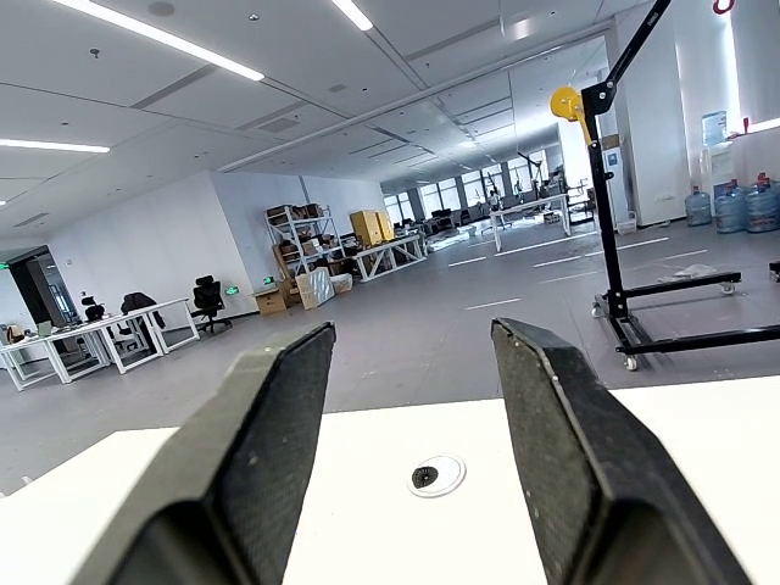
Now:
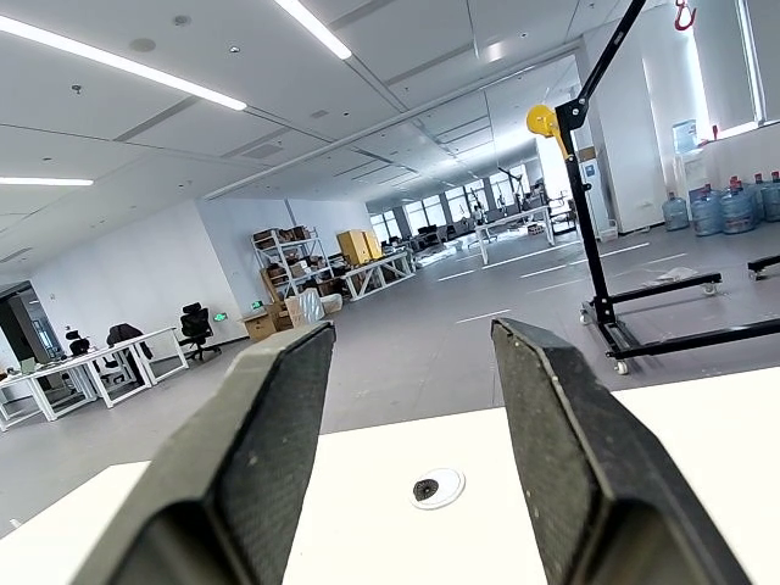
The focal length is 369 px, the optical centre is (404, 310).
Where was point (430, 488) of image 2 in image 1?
[429, 475]
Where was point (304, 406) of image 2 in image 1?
on the gripper
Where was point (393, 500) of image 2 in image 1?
[392, 487]
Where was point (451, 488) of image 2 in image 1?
[451, 476]
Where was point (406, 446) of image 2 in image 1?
[407, 431]
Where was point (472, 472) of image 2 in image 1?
[472, 461]
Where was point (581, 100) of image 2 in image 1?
[609, 83]
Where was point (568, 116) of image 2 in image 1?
[594, 100]
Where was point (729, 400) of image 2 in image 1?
[744, 405]
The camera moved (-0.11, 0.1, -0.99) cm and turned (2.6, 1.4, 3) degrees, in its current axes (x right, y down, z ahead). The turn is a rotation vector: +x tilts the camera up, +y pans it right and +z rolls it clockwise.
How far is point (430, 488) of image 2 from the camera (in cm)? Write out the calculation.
In image 1: (429, 475)
Lens distortion: small
Without the rotation = (429, 475) rotated by (-2.6, -1.4, -3) degrees = (430, 494)
Disparity in y = 494 - 488 = 6 px, too small to triangulate
Depth by eye: about 36.8 cm
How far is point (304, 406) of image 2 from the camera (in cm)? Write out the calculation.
In image 1: it moves with the camera, so can't triangulate
Depth by eye: about 7.8 cm
